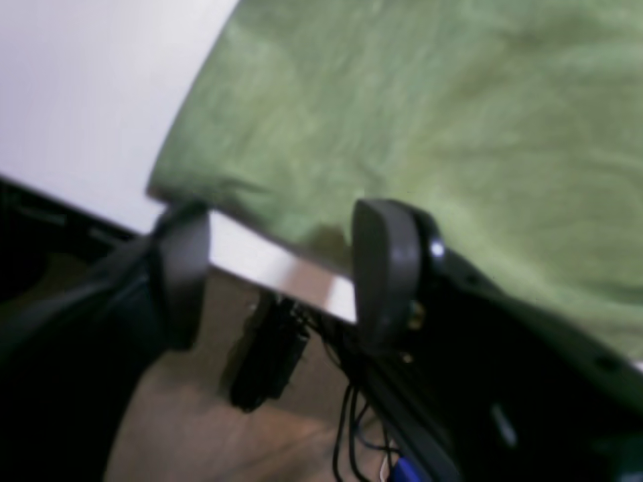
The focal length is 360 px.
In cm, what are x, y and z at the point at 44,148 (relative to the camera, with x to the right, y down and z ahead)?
(-9.0, -3.0, 11.0)

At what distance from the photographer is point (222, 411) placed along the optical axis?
0.964 m

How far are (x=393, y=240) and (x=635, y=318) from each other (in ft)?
0.610

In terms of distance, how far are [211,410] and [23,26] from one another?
102.0 cm

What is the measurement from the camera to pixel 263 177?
0.134 metres

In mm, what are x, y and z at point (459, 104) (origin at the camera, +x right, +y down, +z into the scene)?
(57, -57, 159)

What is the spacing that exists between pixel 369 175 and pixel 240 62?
6.4cm

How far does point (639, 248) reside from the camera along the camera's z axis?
0.625 ft

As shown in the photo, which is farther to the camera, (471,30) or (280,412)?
(280,412)

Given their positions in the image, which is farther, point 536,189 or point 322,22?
point 536,189

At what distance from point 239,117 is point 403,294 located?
0.084 meters

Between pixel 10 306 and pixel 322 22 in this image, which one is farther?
pixel 10 306

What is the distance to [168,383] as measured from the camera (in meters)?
0.893

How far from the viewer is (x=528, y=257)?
7.18 inches

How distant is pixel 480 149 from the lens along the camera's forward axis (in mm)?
166

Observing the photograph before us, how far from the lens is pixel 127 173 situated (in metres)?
0.119

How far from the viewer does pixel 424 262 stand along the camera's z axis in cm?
8.8

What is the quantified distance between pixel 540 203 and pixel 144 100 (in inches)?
6.87

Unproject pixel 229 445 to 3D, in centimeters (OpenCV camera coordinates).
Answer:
(-26.1, 57.7, 99.5)

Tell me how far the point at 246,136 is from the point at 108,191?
0.051m

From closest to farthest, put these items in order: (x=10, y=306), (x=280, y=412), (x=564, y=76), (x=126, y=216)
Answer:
(x=126, y=216) < (x=564, y=76) < (x=10, y=306) < (x=280, y=412)

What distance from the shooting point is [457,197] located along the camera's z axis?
0.167 meters

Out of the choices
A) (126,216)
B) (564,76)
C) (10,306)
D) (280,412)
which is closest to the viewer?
(126,216)
